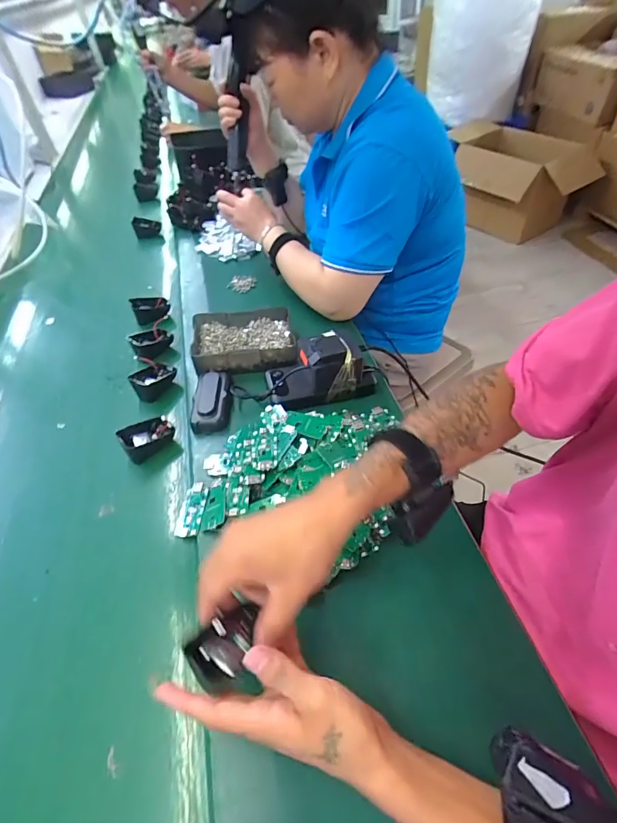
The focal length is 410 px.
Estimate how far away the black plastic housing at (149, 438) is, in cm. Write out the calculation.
Edge pixels: (125, 452), (172, 424)
Actual size ≈ 7.4 cm
Size in pixels = √((172 − 125)² + (452 − 424)²) = 55 px
Depth = focal length × actual size / size in pixels = 410 × 7.4 / 55 = 55.2 cm
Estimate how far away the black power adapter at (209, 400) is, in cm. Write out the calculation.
Edge pixels: (216, 372), (208, 435)
Actual size ≈ 9.2 cm
Size in pixels = √((216 − 208)² + (435 − 372)²) = 64 px
Depth = focal length × actual size / size in pixels = 410 × 9.2 / 64 = 58.9 cm
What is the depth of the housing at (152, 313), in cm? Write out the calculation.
Edge pixels: (131, 308), (170, 308)
Actual size ≈ 7.2 cm
Size in pixels = 170 − 131 = 39 px
Depth = focal length × actual size / size in pixels = 410 × 7.2 / 39 = 75.7 cm
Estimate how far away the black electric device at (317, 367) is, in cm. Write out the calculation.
Edge pixels: (268, 393), (374, 370)
Actual size ≈ 15.3 cm
Size in pixels = √((374 − 268)² + (393 − 370)²) = 108 px
Depth = focal length × actual size / size in pixels = 410 × 15.3 / 108 = 58.1 cm
